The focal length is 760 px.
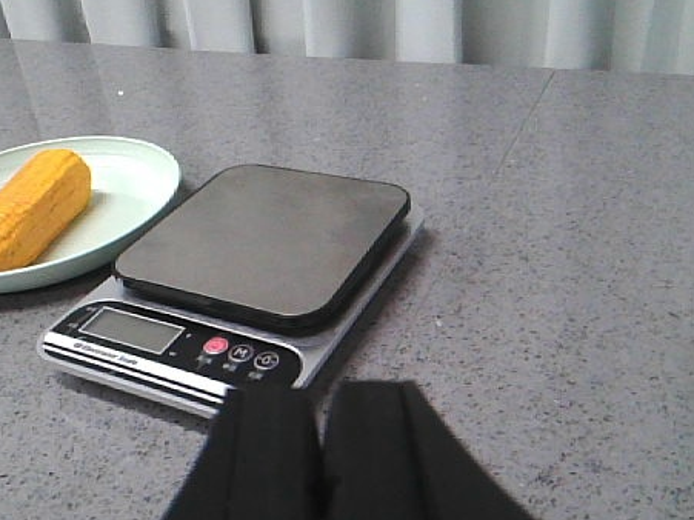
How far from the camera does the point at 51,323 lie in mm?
436

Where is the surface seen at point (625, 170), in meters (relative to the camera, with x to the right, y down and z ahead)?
(0.195, -0.064, 0.546)

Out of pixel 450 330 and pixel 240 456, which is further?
pixel 450 330

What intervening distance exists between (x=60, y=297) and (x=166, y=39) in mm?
547

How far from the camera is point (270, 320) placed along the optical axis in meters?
0.38

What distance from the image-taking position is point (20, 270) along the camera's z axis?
1.416 feet

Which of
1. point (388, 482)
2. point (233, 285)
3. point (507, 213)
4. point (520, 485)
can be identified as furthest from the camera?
point (507, 213)

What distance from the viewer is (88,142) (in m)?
0.60

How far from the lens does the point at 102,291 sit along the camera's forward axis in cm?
42.4

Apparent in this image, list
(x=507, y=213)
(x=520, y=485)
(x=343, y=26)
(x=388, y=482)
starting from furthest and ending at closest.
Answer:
(x=343, y=26), (x=507, y=213), (x=520, y=485), (x=388, y=482)

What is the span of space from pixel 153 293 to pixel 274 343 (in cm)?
8.1

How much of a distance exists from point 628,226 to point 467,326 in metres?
0.14

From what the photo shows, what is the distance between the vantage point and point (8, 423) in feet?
1.20

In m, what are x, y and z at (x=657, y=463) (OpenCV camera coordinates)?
(0.127, 0.084, 0.325)

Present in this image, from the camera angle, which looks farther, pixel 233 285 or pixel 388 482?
pixel 233 285

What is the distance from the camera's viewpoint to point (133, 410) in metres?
0.37

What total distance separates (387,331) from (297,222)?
3.44 inches

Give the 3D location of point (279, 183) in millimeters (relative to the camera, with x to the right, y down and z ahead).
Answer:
(-44, -49, 486)

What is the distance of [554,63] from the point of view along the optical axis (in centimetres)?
73.9

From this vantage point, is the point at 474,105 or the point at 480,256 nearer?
the point at 480,256

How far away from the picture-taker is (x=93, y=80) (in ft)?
2.63

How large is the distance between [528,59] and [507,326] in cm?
46.0

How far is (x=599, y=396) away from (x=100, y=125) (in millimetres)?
510
